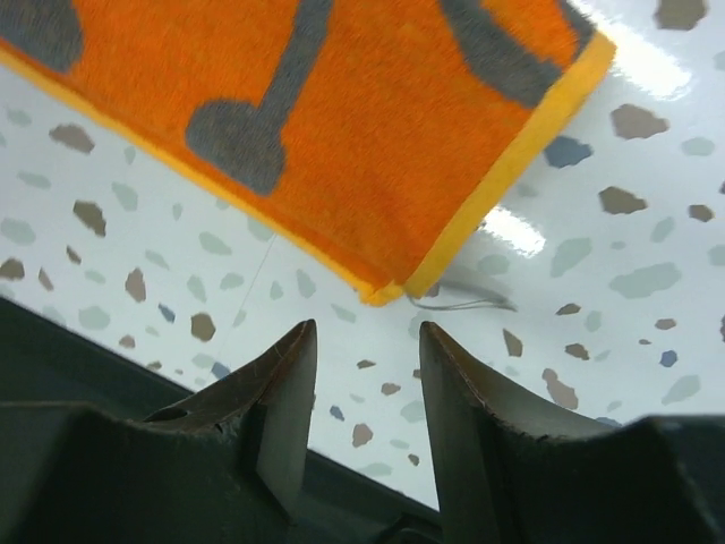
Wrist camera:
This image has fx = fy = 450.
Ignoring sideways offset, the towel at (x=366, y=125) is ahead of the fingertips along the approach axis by 6.4 centimetres.
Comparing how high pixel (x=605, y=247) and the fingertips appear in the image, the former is higher.
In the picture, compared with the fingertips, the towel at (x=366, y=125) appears higher.
